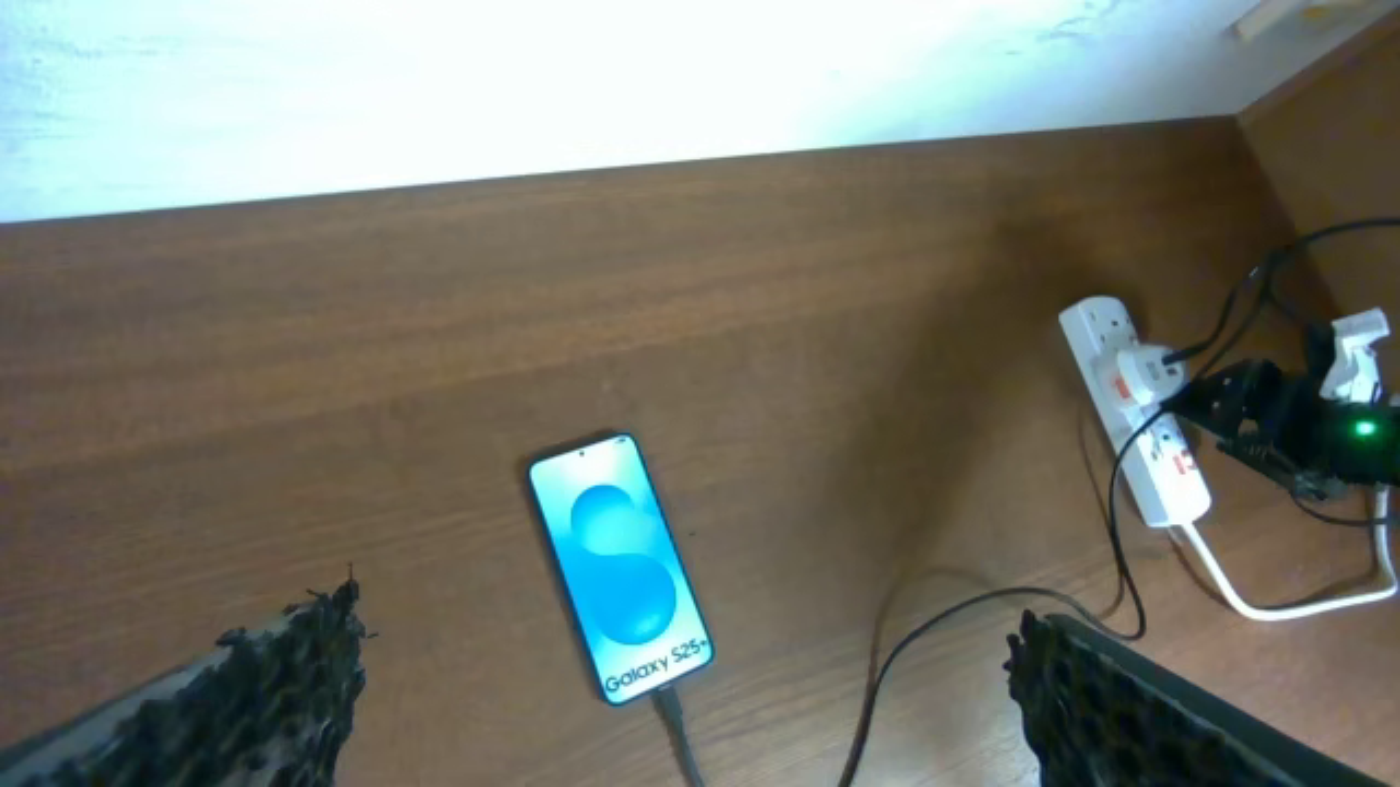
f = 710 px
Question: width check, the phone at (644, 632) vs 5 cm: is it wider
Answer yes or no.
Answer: yes

